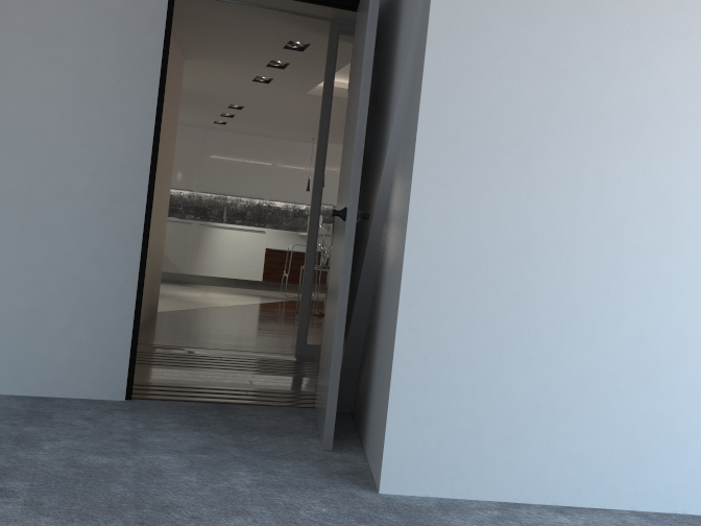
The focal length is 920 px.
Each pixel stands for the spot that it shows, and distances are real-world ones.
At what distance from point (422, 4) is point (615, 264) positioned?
3.88 feet

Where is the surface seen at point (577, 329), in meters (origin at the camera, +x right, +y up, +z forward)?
(0.80, -0.23, 3.21)

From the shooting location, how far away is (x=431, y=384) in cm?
317

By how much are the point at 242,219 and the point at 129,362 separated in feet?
36.5

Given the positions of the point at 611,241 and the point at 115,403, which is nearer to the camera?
the point at 611,241

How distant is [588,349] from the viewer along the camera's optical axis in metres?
3.21

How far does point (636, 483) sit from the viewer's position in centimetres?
324

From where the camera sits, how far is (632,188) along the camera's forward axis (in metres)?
3.21

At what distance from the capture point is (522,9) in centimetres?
316

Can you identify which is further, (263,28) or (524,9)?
(263,28)

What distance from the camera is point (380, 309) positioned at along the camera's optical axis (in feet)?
12.4

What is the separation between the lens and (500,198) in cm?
317

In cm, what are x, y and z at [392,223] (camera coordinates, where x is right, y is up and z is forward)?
(17, 15, 363)

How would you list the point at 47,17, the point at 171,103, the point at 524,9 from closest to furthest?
the point at 524,9, the point at 47,17, the point at 171,103

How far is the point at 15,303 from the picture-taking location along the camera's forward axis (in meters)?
4.27

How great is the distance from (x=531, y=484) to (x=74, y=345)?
225 centimetres

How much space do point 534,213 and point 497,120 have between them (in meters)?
0.35

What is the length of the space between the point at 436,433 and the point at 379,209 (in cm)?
112

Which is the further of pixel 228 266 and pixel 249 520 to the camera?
pixel 228 266

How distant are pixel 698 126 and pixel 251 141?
12.3 metres

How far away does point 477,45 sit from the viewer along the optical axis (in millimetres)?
3152

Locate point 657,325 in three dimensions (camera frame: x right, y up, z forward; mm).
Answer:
(1100, -223, 3233)

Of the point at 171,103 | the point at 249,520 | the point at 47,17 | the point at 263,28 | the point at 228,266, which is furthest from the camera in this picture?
the point at 228,266
